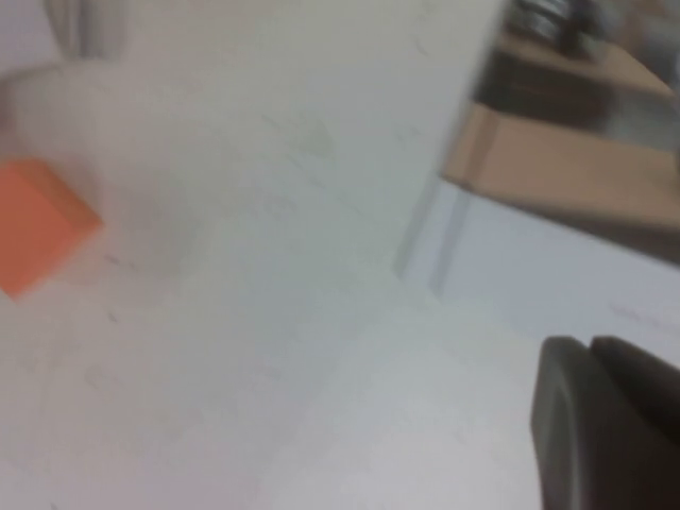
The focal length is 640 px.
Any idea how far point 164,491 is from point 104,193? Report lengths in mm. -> Around 140 millimetres, point to point.
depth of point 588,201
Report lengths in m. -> 0.290 metres or so.
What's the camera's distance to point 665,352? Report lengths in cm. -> Somewhere near 30.3 centimetres.
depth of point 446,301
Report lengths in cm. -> 29.2 centimetres, roughly.
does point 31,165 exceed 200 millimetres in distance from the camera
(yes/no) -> yes
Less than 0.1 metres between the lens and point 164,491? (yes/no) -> no
